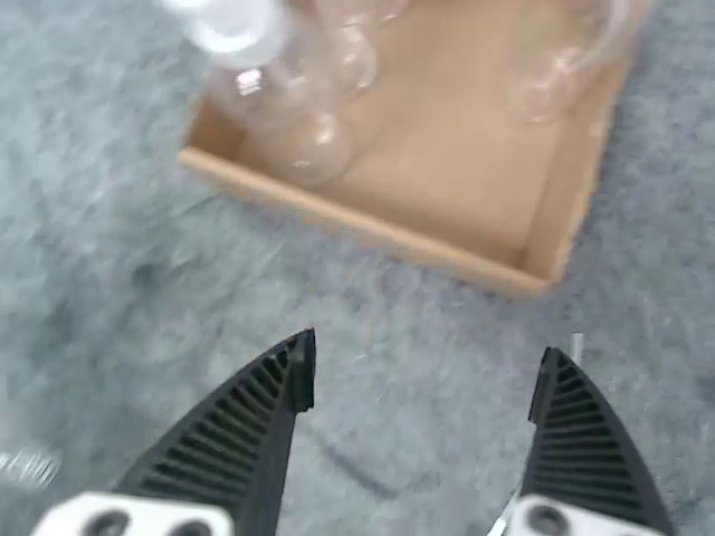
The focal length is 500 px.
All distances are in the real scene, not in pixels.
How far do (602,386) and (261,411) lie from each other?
191mm

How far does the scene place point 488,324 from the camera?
0.799ft

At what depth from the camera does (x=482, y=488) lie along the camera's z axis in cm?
23.5

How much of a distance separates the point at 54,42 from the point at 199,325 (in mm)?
180

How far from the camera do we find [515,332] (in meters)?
0.243

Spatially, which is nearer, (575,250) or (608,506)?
(608,506)

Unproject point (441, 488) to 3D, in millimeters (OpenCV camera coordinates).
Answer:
(34, 102, 235)

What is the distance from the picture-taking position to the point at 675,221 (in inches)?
9.75

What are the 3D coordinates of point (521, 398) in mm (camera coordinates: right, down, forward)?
(72, 61, 239)

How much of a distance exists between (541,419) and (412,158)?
0.175m

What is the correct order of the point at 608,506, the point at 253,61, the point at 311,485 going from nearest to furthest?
the point at 608,506
the point at 253,61
the point at 311,485

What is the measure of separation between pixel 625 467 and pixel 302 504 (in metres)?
0.182

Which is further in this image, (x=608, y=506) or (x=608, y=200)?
(x=608, y=200)

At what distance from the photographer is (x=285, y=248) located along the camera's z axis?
250 mm

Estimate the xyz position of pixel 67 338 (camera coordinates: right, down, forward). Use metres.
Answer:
(-0.148, 0.034, 0.248)

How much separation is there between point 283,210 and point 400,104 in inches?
3.20

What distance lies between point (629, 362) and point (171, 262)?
227 millimetres

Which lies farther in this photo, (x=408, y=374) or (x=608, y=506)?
(x=408, y=374)

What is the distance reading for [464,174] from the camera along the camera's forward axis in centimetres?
25.2

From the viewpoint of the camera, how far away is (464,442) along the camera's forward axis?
237 millimetres

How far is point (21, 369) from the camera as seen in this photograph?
0.247m

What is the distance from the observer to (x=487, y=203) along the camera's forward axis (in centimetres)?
24.9

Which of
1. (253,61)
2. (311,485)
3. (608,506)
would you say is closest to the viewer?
(608,506)
